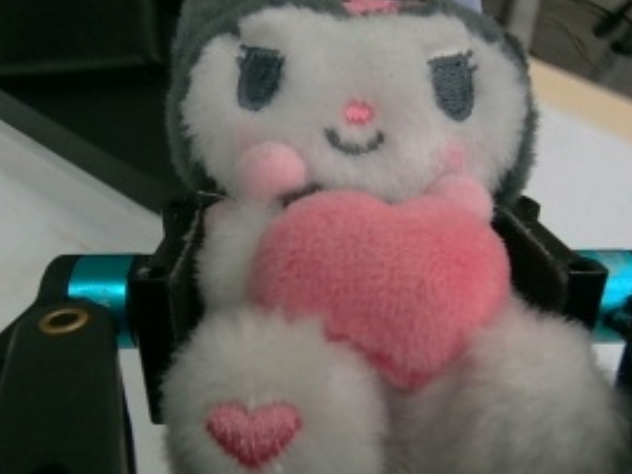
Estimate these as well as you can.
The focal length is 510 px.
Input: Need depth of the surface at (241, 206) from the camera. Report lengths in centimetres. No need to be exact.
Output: 9 centimetres
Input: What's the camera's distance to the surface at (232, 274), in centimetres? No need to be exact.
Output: 8 centimetres
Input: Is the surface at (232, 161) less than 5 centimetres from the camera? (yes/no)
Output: no
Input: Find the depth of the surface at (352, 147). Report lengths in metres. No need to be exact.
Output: 0.09 metres
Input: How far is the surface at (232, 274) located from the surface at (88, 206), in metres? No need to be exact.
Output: 0.20 metres
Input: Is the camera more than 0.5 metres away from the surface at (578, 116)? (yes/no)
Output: no
